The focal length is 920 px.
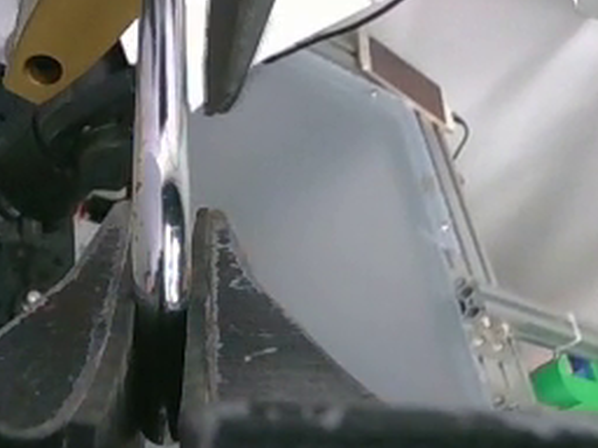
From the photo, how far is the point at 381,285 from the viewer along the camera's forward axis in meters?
0.818

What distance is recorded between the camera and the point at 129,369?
0.270 feet

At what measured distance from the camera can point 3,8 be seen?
660 mm

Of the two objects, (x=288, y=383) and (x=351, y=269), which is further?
(x=351, y=269)

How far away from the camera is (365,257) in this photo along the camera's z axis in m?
0.822

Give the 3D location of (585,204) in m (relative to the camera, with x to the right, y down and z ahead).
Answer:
(0.455, -0.036, 1.512)

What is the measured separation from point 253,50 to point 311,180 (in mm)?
630

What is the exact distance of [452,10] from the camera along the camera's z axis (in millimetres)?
1078

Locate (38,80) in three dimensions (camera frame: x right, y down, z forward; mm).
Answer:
(-51, -28, 173)

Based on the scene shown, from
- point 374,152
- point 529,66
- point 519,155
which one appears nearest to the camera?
point 374,152

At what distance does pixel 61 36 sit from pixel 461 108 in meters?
1.109

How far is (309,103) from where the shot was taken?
896 mm

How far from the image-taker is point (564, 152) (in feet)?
4.521

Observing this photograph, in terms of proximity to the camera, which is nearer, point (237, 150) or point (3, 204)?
point (3, 204)

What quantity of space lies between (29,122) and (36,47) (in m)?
0.400

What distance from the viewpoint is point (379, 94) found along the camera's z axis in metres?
1.005

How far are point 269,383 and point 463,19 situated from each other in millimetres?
1066

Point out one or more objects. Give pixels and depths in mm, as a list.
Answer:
- steel shackle [157,66]: 121 mm
